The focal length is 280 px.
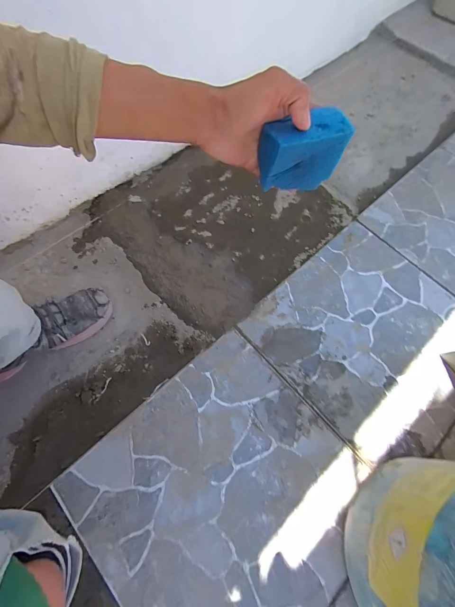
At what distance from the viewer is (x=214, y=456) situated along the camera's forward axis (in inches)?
18.68

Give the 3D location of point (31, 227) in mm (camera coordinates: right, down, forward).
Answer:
(-445, -172, 634)

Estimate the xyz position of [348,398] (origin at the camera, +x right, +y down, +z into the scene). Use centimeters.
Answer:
(22.4, 17.6, 51.7)

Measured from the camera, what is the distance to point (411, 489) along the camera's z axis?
0.348m

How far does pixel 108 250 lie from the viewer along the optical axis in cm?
63.8

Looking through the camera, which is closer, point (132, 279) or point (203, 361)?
point (203, 361)

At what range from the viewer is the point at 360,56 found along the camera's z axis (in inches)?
39.45

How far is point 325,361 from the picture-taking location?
1.781 ft

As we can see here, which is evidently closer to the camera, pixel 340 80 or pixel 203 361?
pixel 203 361

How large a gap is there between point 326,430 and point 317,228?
1.447 ft

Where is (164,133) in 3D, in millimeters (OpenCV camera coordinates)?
(-68, -184, 302)

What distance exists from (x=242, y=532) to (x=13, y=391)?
1.574 ft

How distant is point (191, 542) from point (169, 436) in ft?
0.508

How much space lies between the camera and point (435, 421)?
0.506 metres

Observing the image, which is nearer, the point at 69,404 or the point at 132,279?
the point at 69,404

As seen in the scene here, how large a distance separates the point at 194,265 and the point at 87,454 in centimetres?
40.3

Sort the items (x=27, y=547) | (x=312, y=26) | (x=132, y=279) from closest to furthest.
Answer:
(x=27, y=547) < (x=132, y=279) < (x=312, y=26)

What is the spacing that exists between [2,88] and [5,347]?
0.320 meters

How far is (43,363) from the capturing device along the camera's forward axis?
551 mm

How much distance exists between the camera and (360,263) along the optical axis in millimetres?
630

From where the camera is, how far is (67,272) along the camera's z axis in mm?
636

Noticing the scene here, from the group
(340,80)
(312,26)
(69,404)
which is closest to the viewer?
(69,404)

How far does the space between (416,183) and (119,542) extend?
0.992m
